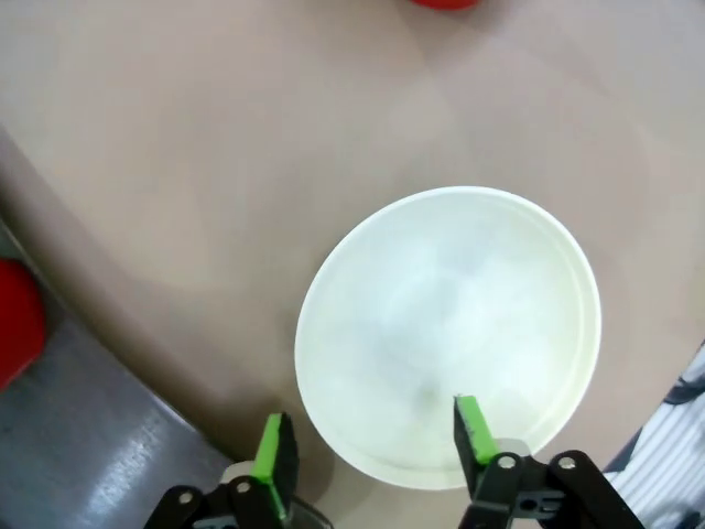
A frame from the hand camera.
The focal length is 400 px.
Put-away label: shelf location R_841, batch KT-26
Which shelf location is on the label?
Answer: R_841
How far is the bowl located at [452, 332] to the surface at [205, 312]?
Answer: 9.6cm.
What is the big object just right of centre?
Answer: It is a round white dish, like a shallow bowl or plate.
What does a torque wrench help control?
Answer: How tightly a bolt is turned
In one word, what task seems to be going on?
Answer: Grasping
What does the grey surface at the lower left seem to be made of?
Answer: Shiny metal
